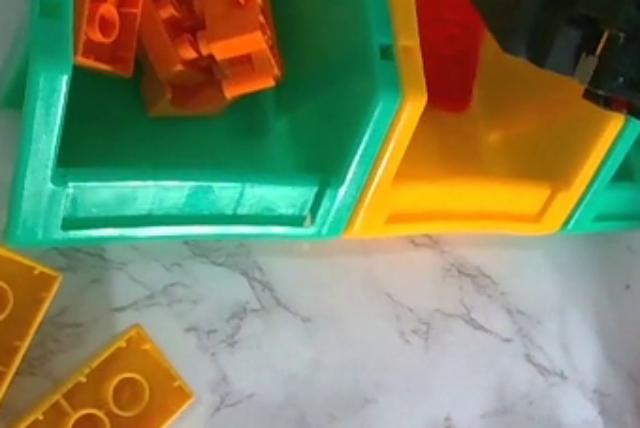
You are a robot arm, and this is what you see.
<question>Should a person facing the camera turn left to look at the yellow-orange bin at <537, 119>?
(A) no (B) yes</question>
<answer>B</answer>
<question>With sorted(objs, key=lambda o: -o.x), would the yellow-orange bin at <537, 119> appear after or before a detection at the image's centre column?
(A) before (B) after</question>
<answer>A</answer>
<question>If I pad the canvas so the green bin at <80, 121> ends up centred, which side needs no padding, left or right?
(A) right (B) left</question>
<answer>A</answer>
